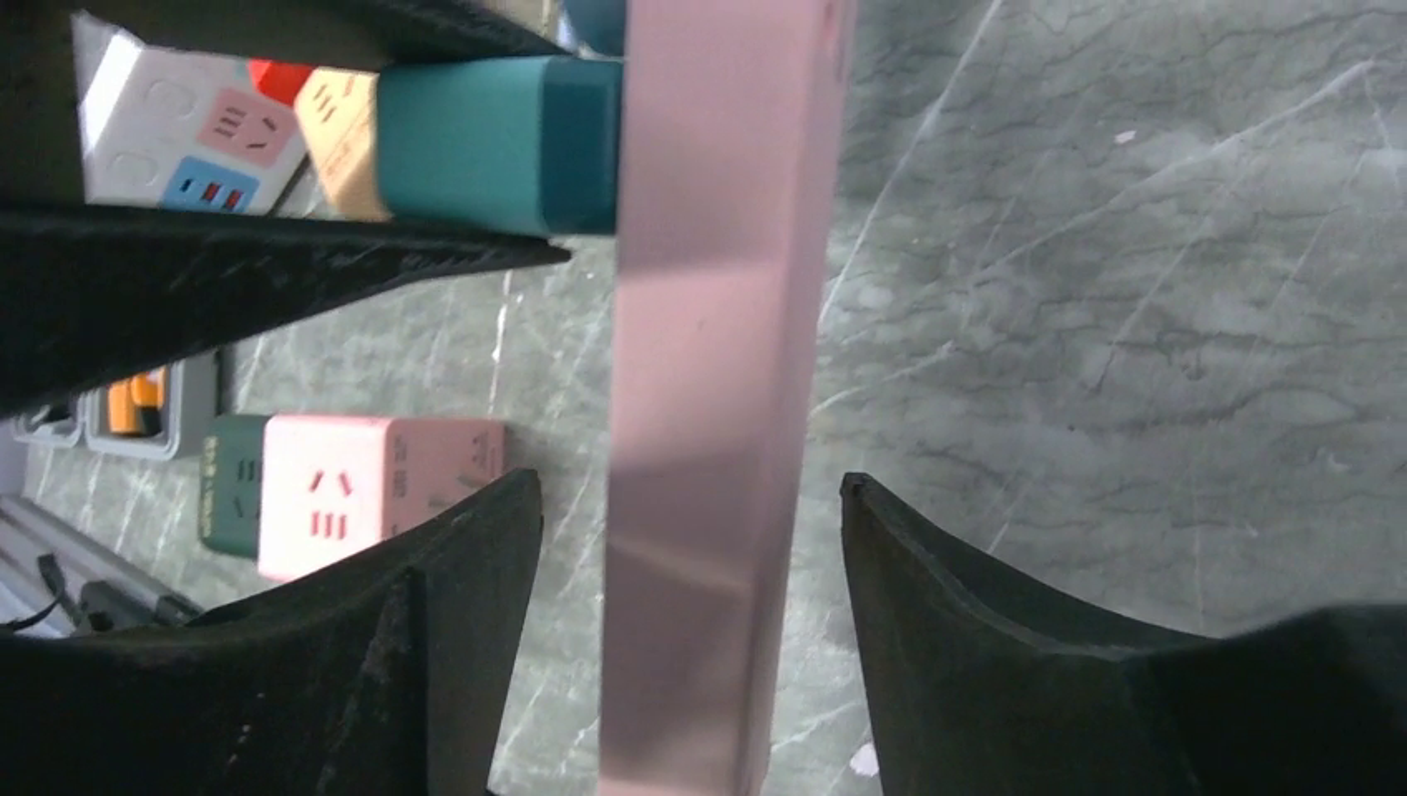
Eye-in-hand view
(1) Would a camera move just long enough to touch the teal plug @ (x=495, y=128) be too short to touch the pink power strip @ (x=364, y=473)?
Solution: yes
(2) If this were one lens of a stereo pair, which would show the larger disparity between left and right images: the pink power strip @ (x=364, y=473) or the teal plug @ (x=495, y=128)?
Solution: the teal plug
